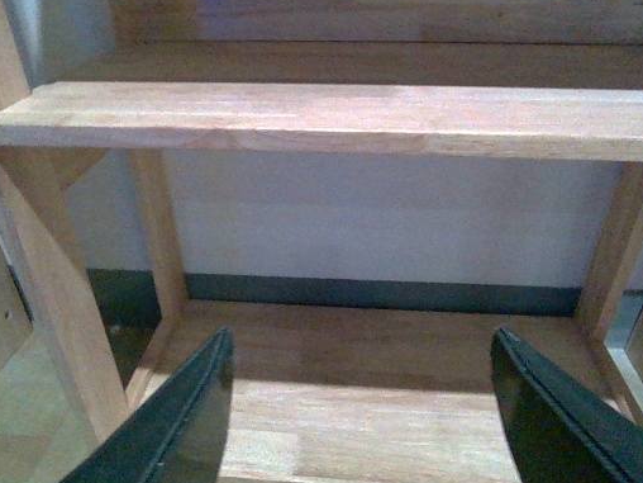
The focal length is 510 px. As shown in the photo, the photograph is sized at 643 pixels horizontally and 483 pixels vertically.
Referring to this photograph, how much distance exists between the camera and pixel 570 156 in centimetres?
32.8

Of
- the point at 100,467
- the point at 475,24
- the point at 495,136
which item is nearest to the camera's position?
the point at 100,467

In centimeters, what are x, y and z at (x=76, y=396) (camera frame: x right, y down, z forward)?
(-24.3, 15.3, 49.7)

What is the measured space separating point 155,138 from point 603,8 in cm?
48.0

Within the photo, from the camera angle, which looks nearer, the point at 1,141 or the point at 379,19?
the point at 1,141

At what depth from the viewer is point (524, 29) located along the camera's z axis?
0.538 metres

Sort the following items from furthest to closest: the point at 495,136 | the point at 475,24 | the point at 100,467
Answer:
the point at 475,24
the point at 495,136
the point at 100,467

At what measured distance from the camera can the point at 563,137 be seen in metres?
0.322

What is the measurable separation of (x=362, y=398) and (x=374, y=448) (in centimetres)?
7.3

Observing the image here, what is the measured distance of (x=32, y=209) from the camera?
0.404 metres

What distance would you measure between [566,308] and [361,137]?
592mm

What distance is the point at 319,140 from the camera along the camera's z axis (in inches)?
13.04

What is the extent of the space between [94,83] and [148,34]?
0.171 meters

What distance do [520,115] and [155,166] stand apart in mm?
500

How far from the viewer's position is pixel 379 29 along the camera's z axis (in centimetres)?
55.1

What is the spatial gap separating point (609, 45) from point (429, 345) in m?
0.440

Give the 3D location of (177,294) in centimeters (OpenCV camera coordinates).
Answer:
(-22.5, 8.3, 78.9)

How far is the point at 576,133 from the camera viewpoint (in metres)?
0.323

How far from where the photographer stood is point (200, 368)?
8.7cm

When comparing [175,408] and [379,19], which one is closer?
[175,408]

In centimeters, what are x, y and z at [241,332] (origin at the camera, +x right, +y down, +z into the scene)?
(-12.1, 13.7, 76.1)

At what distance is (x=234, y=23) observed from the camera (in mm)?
562
